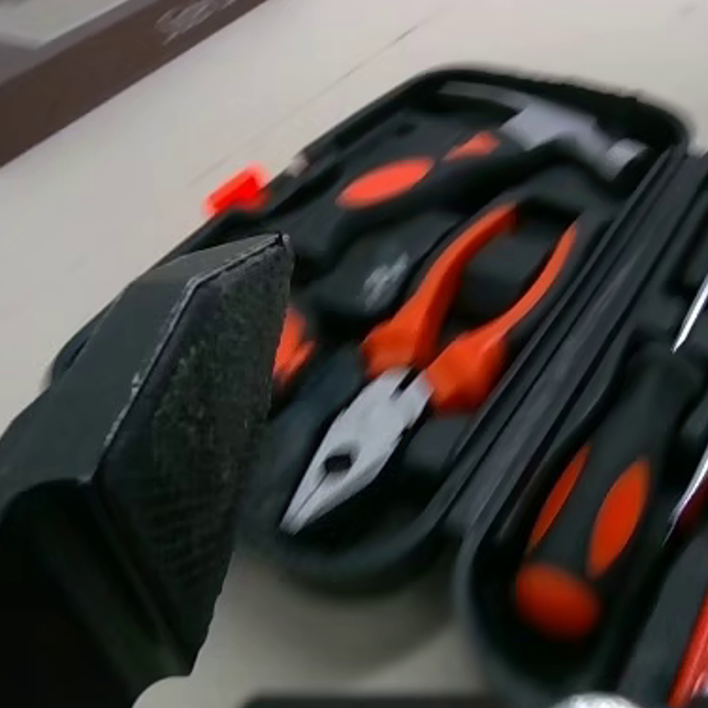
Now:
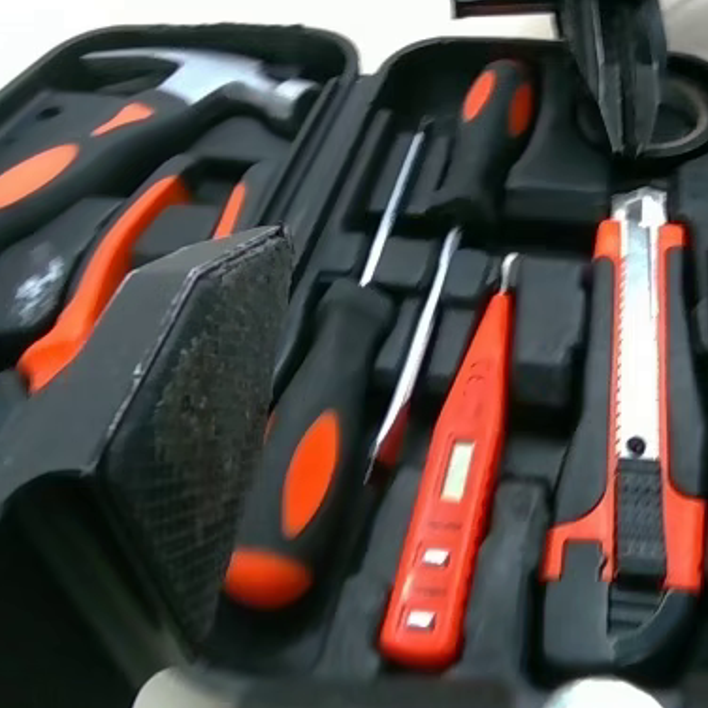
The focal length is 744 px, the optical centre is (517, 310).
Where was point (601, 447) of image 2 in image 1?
out of view
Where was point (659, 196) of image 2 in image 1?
out of view
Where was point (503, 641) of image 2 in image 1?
out of view
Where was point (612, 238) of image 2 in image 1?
out of view
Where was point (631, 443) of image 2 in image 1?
out of view
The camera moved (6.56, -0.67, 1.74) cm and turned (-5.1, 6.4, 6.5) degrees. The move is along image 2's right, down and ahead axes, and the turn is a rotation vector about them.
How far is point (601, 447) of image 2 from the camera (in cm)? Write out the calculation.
Match in image 1: out of view, so can't triangulate
Estimated depth ≈ 19.4 cm
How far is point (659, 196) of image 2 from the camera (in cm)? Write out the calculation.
Match in image 1: out of view, so can't triangulate
Estimated depth ≈ 26.2 cm
